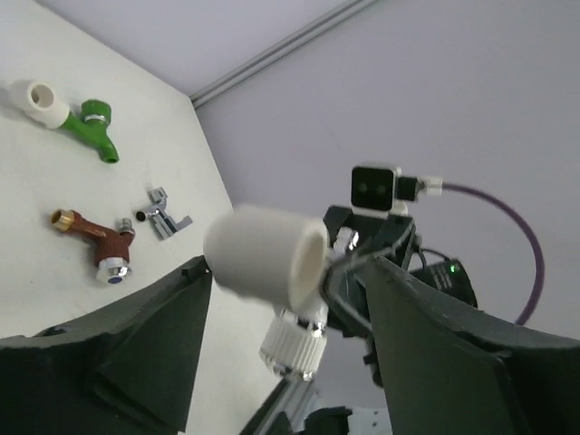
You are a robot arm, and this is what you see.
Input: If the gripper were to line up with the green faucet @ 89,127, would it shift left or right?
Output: Left.
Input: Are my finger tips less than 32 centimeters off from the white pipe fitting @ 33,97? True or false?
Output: False.
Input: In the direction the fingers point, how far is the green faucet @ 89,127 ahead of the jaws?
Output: Around 31.6 centimeters.
